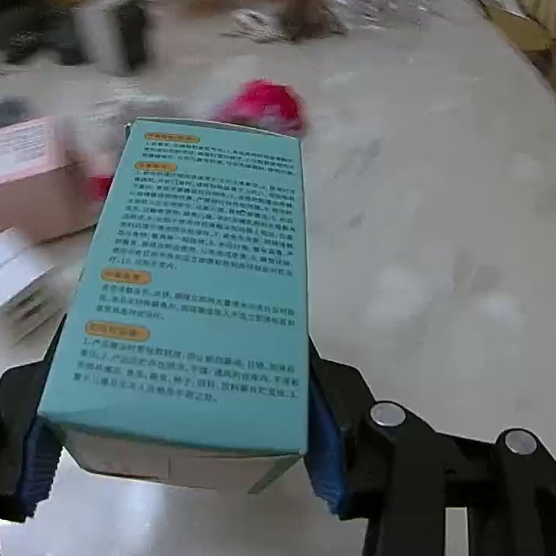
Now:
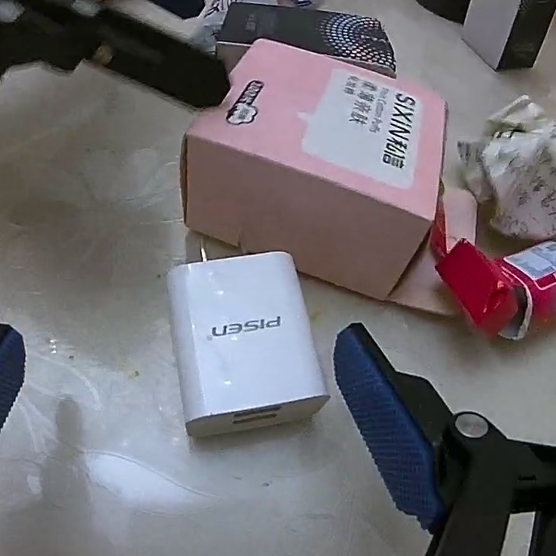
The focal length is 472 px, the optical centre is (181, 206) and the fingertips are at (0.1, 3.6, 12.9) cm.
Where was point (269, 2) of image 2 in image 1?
out of view
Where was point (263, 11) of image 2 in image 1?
out of view
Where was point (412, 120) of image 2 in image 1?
[43, 133]
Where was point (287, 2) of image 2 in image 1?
out of view
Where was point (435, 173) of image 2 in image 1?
[62, 148]
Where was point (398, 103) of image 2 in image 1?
[33, 130]
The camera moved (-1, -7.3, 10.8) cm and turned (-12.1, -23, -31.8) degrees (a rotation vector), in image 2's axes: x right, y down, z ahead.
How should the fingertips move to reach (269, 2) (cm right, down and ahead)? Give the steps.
In image 1: out of view, so can't triangulate
Depth by eye ≈ 21.2 cm
Right of the camera ≈ 4.3 cm
Down from the camera ≈ -9.9 cm
From the fingertips = (right, down, depth) - fingertips = (4.3, -9.9, 21.2) - (0.1, 3.6, 12.9) = (4.2, -13.5, 8.3) cm
If I closed now, would that point be between the fingertips? no
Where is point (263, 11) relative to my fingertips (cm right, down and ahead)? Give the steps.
In image 1: out of view, so can't triangulate
Depth by eye ≈ 20.0 cm
Right of the camera ≈ 3.7 cm
Down from the camera ≈ -8.9 cm
From the fingertips = (right, down, depth) - fingertips = (3.7, -8.9, 20.0) - (0.1, 3.6, 12.9) = (3.6, -12.5, 7.1) cm
If I closed now, would that point be between the fingertips? no
